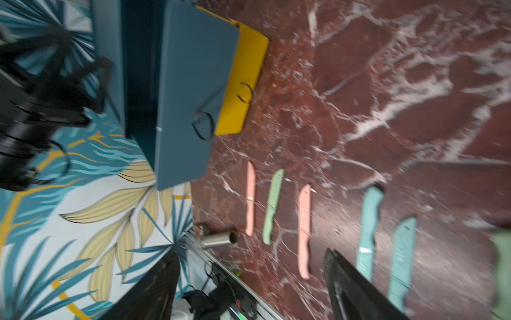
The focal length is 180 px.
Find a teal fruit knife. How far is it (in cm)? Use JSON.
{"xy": [373, 197], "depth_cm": 24.0}
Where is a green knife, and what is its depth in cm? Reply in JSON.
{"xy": [277, 178], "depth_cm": 35.4}
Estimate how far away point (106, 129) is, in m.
0.534
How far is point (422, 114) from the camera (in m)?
0.200
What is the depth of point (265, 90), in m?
0.351
